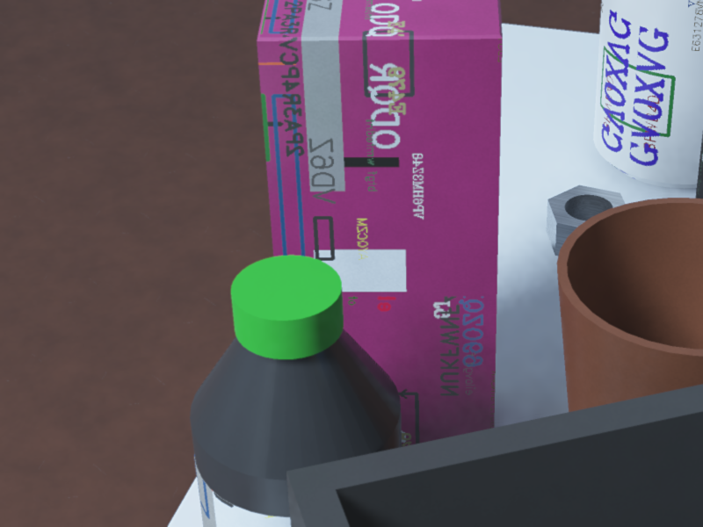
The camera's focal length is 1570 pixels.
**Which object lies further away from the lens, the bottle @ (285, 394) or pixel (449, 342)?**
pixel (449, 342)

**Is it pixel (186, 303) or the box @ (394, 184) that's farther from the camera?**
pixel (186, 303)

**camera to pixel (316, 347) distance pls
Use m. Round it.**
0.42

**Determine whether pixel (476, 172) is positioned farther from the camera than pixel (654, 141). (yes/no)**
No.

**Depth reading at pixel (49, 408) (m)? Round it.**
1.75

